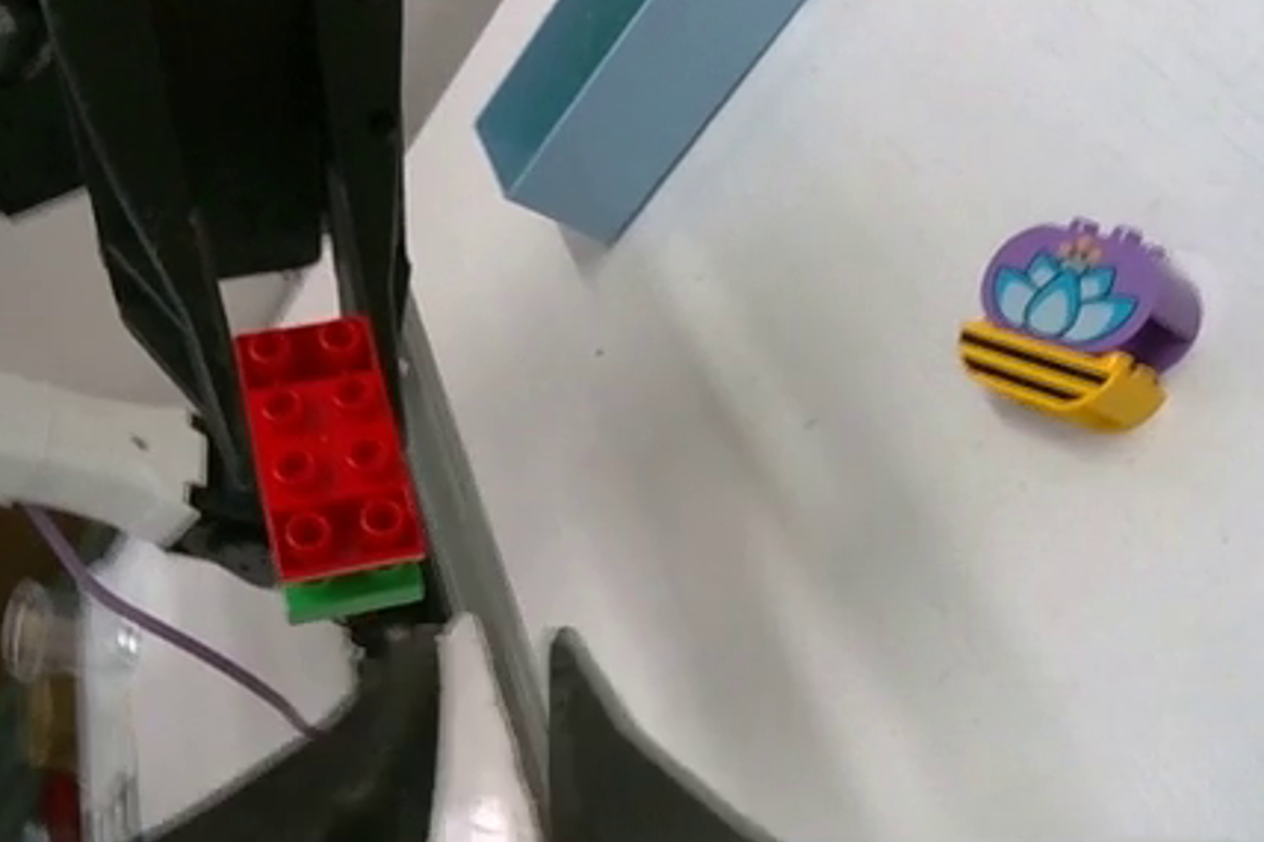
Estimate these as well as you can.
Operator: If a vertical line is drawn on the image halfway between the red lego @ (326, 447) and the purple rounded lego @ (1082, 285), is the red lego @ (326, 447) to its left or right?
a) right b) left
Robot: b
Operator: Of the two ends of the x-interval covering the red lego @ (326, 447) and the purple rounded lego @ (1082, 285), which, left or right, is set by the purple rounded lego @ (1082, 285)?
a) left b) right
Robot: b
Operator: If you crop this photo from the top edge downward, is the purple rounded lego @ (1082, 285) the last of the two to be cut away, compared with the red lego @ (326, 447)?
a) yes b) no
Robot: b
